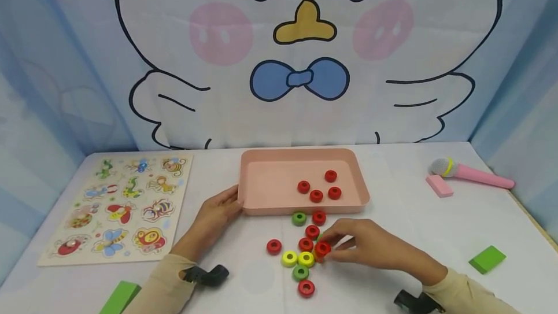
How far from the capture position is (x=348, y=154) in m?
0.659

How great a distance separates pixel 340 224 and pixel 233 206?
0.661ft

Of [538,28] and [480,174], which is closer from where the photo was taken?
[538,28]

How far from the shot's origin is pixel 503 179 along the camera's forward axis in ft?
2.057

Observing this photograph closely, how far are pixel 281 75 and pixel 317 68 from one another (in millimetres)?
80

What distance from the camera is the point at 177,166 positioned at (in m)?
0.672

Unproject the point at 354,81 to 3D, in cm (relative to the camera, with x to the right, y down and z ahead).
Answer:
(16.4, -18.2, 61.3)

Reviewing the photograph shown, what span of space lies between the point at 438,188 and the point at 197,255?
1.754ft

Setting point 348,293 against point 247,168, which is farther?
point 247,168

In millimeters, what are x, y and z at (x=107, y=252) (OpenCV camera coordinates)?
(-309, 190, 505)

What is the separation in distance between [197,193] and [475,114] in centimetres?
70.2

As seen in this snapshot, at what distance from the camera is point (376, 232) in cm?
41.8

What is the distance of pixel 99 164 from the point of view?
0.668 meters

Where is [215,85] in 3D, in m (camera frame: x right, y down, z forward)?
(-0.131, -0.165, 0.591)

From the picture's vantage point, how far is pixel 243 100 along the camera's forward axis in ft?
2.064

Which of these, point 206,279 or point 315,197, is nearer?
point 206,279

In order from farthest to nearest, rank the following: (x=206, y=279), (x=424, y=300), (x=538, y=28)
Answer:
(x=538, y=28)
(x=206, y=279)
(x=424, y=300)

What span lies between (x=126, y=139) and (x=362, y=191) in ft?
1.903

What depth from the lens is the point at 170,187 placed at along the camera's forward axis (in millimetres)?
624

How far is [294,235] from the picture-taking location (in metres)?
0.540

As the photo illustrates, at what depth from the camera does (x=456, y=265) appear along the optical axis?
1.614 feet

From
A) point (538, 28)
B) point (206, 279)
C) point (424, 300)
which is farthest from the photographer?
point (538, 28)

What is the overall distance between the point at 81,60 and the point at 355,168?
0.609 metres
